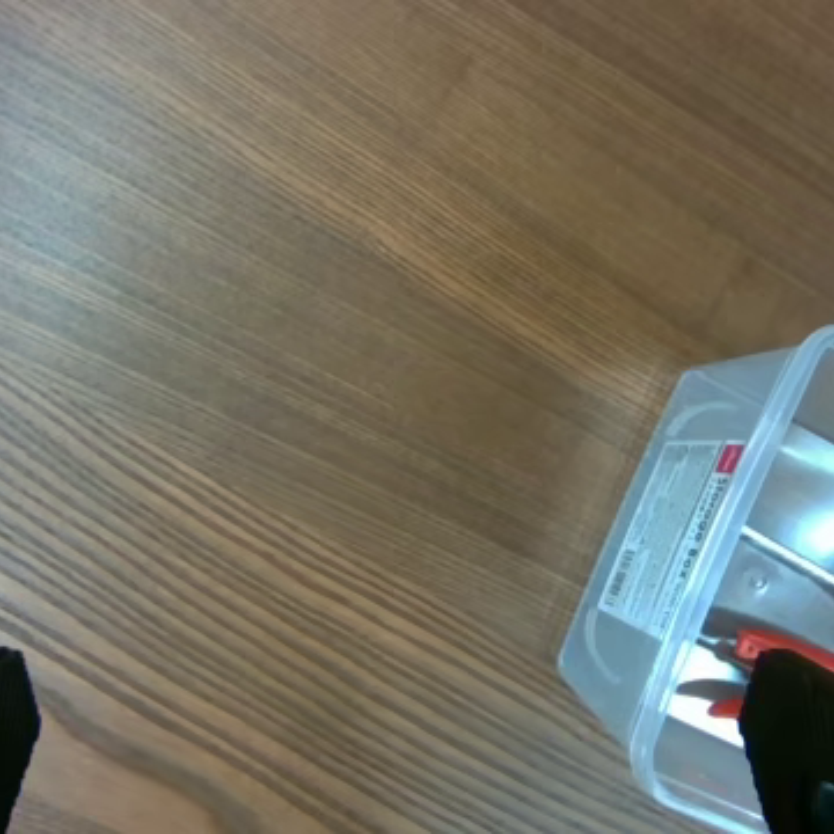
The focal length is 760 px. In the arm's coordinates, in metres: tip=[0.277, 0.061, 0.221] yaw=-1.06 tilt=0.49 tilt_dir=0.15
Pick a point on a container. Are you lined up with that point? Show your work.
Container: pixel (828, 450)
Where the gripper would land: (290, 495)
Offset right in the picture ~ 0.267 m
Offset up in the picture ~ 0.019 m
Picture right, in the arm's axes = (cos(yaw), sin(yaw)) = (cos(-1.06), sin(-1.06)) = (0.489, -0.872)
Picture up, in the arm's axes = (-sin(yaw), cos(yaw)) = (0.872, 0.489)
Move = offset right * picture right + offset up * picture up = 0.267 * (0.489, -0.872) + 0.019 * (0.872, 0.489) = (0.147, -0.224) m
New position = tip + move = (0.277, 0.061) + (0.147, -0.224) = (0.424, -0.163) m
Length of the move = sqrt(0.147**2 + (-0.224)**2) = 0.268 m
Lined up (within 0.02 m)? 0.268 >= 0.02, so no
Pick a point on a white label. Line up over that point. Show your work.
White label: pixel (689, 483)
Where the gripper would land: (290, 495)
Offset right in the picture ~ 0.155 m
Offset up in the picture ~ 0.008 m
Picture right, in the arm's axes = (cos(yaw), sin(yaw)) = (cos(-1.06), sin(-1.06)) = (0.489, -0.872)
Picture up, in the arm's axes = (-sin(yaw), cos(yaw)) = (0.872, 0.489)
Move = offset right * picture right + offset up * picture up = 0.155 * (0.489, -0.872) + 0.008 * (0.872, 0.489) = (0.083, -0.131) m
New position = tip + move = (0.277, 0.061) + (0.083, -0.131) = (0.360, -0.070) m
Length of the move = sqrt(0.083**2 + (-0.131)**2) = 0.155 m
Lined up before the move (within 0.02 m)? 0.155 >= 0.02, so no
